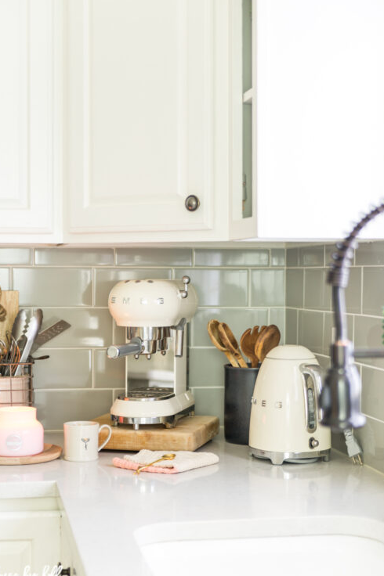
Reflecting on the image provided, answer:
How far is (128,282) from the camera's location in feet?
6.37

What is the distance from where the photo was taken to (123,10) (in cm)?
178

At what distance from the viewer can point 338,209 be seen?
1495 mm

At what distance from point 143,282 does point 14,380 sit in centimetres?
43

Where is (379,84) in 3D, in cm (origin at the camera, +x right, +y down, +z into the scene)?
(38, -41, 151)

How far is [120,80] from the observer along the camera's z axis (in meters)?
1.78

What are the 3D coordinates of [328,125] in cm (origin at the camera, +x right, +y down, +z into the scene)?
(27, -32, 149)

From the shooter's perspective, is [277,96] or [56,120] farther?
[56,120]

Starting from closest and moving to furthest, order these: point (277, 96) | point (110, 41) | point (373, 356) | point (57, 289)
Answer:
1. point (373, 356)
2. point (277, 96)
3. point (110, 41)
4. point (57, 289)

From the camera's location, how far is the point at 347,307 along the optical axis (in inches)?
71.9

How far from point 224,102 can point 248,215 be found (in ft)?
0.96

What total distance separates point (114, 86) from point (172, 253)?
0.59 m

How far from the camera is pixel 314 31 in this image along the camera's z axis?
4.89 feet

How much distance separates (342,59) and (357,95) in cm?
8

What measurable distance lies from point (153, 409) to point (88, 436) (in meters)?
0.19

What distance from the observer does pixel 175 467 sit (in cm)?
169

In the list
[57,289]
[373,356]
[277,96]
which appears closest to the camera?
[373,356]

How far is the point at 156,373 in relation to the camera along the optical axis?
2.02 meters

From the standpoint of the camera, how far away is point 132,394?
196 cm

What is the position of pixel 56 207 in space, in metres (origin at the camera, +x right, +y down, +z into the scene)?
(-0.34, -0.20, 1.89)

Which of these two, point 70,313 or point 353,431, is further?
point 70,313

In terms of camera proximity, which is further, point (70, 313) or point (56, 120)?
point (70, 313)

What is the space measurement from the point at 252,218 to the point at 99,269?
2.63ft
